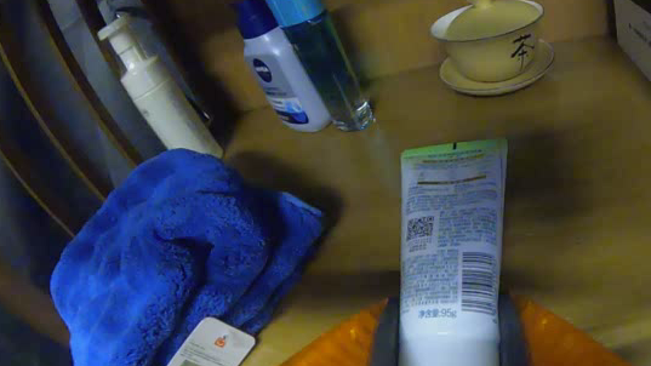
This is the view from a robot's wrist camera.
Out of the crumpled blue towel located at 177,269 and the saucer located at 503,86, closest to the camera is the crumpled blue towel.
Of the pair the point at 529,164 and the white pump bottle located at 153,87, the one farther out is the white pump bottle located at 153,87.
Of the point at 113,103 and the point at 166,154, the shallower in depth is the point at 166,154.
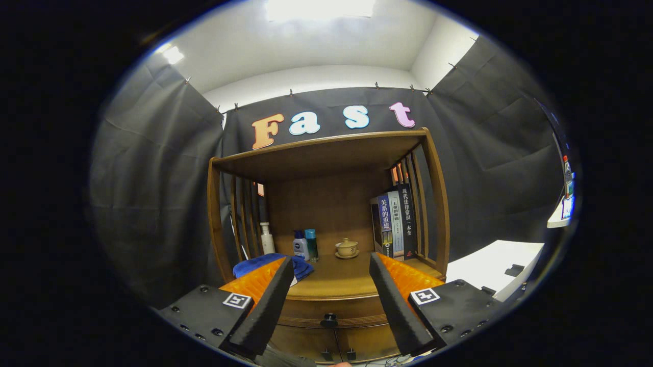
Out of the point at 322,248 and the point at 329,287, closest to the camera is the point at 329,287.
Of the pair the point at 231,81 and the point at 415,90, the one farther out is the point at 231,81.
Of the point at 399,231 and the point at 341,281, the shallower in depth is the point at 341,281.
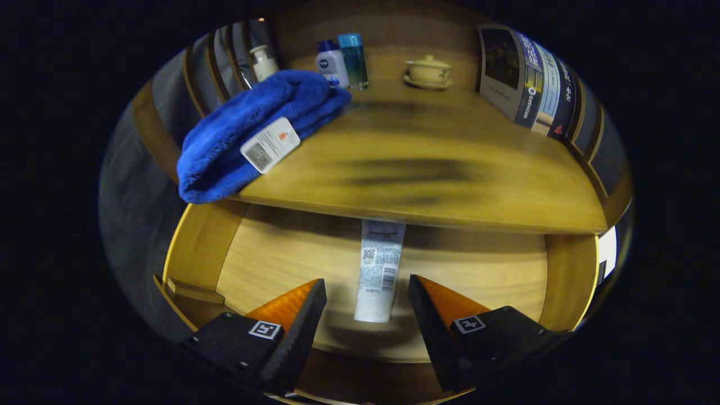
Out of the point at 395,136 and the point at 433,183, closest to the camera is the point at 433,183.
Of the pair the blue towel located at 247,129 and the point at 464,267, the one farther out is the point at 464,267.
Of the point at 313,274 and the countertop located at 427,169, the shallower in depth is the countertop located at 427,169.
